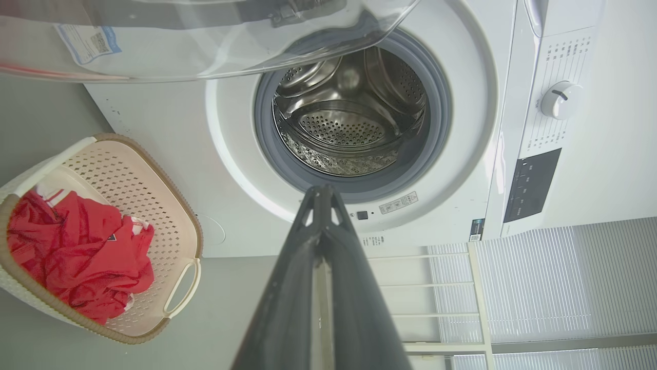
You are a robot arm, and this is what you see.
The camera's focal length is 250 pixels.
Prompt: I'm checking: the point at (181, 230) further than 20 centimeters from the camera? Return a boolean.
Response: True

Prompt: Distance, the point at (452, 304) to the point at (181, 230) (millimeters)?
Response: 1521 millimeters.

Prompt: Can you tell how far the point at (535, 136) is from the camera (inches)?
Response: 16.9 inches.

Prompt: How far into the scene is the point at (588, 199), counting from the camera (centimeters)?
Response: 52.1 centimeters.

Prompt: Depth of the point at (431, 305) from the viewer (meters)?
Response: 1.488 meters.

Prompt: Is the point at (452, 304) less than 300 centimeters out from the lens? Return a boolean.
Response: True

